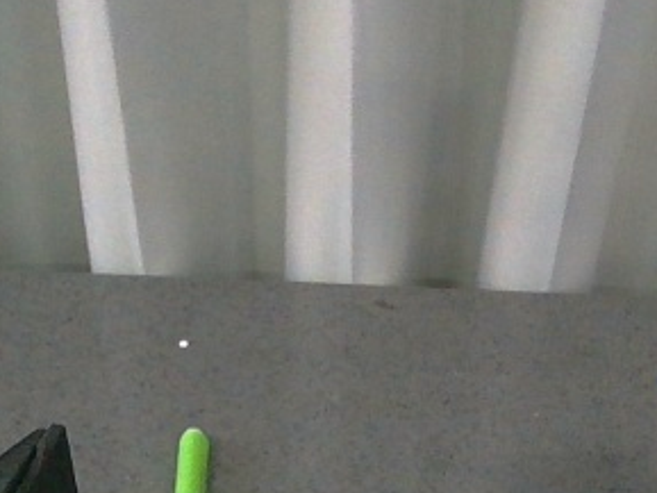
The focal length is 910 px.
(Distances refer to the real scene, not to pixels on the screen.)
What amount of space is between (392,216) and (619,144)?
0.537 feet

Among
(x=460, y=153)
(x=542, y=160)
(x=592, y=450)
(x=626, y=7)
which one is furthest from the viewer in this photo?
(x=460, y=153)

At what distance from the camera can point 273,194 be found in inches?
26.14

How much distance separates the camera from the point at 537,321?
0.638 metres

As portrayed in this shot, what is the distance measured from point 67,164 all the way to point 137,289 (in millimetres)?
102

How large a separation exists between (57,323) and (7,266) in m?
0.108

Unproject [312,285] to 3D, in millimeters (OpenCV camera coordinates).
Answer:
(-12, 29, 671)

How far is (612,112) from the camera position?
598 millimetres

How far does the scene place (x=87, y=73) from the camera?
0.582m

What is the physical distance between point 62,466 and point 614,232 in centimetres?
61.5

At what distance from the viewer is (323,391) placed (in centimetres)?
55.7

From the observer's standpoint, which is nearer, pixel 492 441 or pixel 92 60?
pixel 492 441

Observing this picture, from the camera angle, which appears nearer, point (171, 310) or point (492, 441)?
point (492, 441)

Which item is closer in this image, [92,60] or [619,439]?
[619,439]

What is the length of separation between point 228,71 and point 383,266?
177 mm

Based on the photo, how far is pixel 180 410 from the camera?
1.762 ft

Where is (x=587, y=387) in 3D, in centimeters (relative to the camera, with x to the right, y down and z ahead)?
(16.5, 9.0, 57.1)

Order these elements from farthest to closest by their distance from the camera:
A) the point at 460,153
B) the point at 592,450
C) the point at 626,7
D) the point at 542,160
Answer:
the point at 460,153 → the point at 542,160 → the point at 626,7 → the point at 592,450

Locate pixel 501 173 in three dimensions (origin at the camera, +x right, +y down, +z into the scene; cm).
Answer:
(12.1, -5.0, 63.5)

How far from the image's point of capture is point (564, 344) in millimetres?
613

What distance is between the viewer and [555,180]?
61.6 centimetres

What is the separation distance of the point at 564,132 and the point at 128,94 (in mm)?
283

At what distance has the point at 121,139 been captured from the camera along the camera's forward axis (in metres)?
0.598
